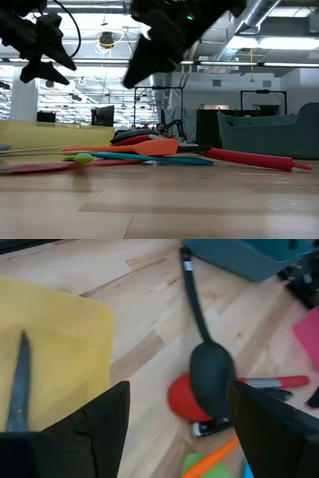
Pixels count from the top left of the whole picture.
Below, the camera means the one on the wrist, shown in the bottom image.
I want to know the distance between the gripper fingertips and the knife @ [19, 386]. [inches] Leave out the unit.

8

